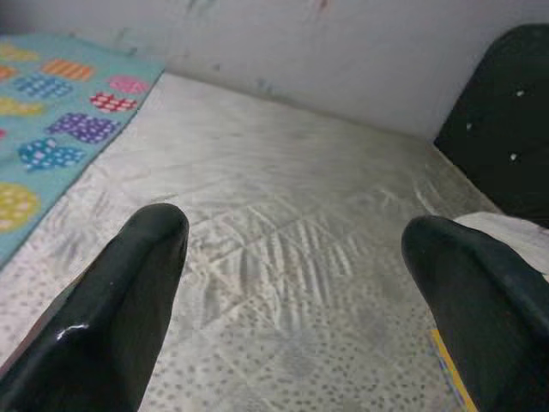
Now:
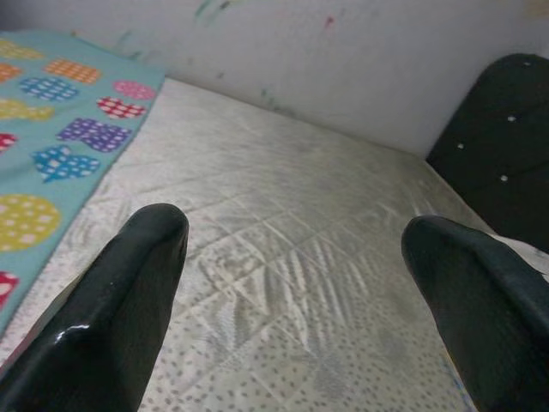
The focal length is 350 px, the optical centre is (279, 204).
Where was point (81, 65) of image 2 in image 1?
[78, 64]
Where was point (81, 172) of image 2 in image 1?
[66, 163]
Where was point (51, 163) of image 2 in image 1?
[36, 155]
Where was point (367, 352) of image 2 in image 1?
[343, 331]
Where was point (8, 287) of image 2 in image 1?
out of view
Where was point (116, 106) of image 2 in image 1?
[108, 100]
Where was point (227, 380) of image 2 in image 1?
[189, 356]
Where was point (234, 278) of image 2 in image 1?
[209, 260]
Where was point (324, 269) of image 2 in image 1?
[307, 250]
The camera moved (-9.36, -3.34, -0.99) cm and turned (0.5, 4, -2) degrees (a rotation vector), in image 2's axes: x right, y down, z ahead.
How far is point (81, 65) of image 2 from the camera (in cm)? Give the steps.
In image 1: (78, 64)
Lens distortion: small
With the camera's turn undone = (78, 64) rotated by (-0.5, -4, 2) degrees = (50, 54)
Shift in x = 50 - 81 = -31 px
Pixels from centre = 50 - 279 = -229 px
Depth = (focal length * move right - pixels from centre * move ahead) / shift = (350 * (-9.36) - (-229) * (-0.99)) / (-31) = (-3276 - 226.71) / (-31) = -3502.71 / (-31) = 113.0 cm
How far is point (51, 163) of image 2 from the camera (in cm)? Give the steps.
In image 1: (36, 155)
Lens distortion: small
With the camera's turn undone = (36, 155) rotated by (-0.5, -4, 2) degrees = (0, 146)
Shift in x = 0 - 51 = -51 px
Pixels from centre = 0 - 279 = -279 px
Depth = (focal length * move right - pixels from centre * move ahead) / shift = (350 * (-9.36) - (-279) * (-0.99)) / (-51) = (-3276 - 276.21) / (-51) = -3552.21 / (-51) = 69.7 cm
